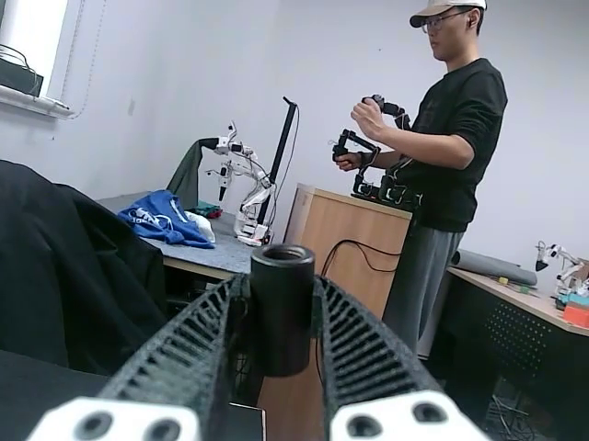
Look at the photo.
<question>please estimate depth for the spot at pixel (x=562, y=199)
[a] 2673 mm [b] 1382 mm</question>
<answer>[a] 2673 mm</answer>
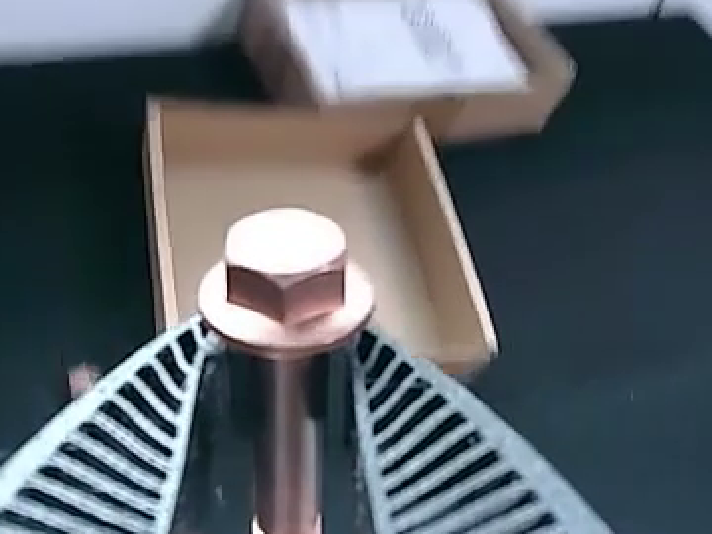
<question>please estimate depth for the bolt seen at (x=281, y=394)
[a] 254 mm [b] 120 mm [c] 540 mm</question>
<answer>[b] 120 mm</answer>
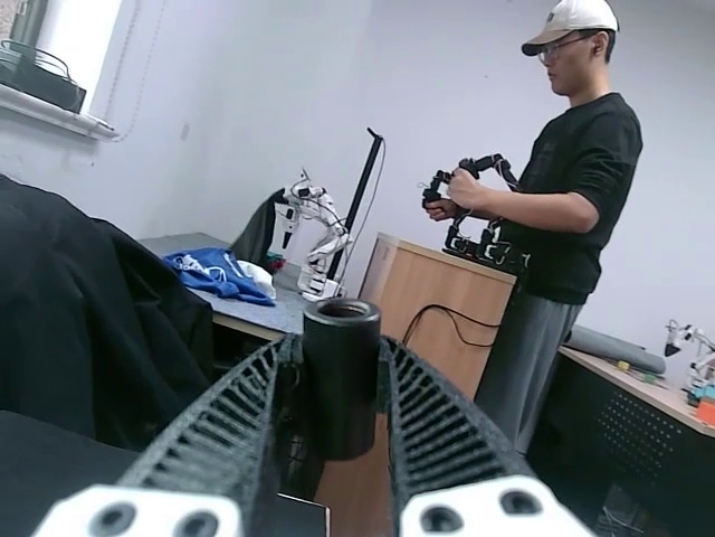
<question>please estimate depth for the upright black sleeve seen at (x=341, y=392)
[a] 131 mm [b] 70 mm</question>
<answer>[a] 131 mm</answer>
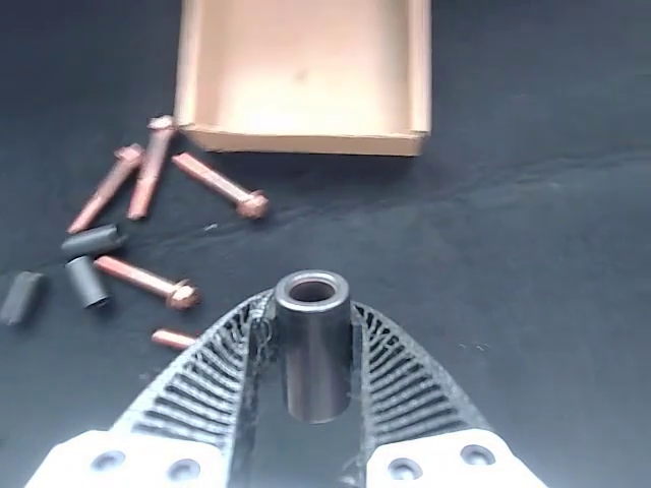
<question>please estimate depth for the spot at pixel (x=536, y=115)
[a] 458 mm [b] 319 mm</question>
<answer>[b] 319 mm</answer>
